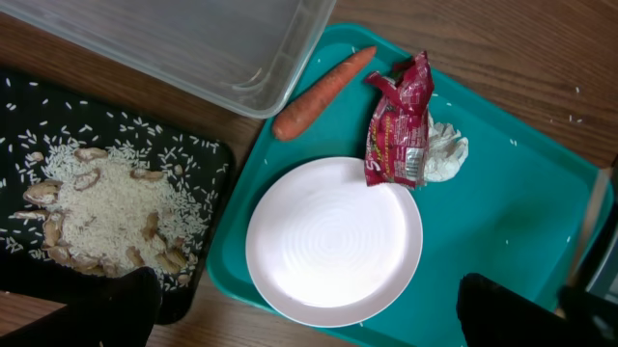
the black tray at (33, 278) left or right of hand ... left
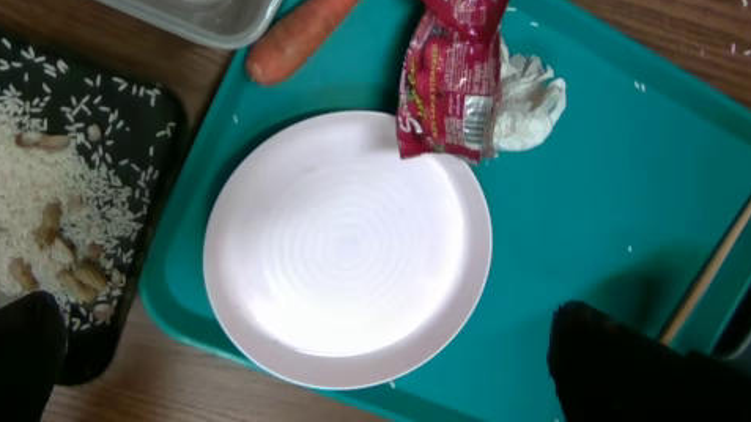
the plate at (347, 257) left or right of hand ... right
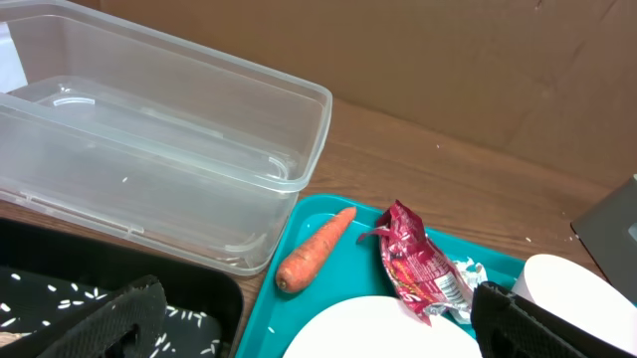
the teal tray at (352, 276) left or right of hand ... right
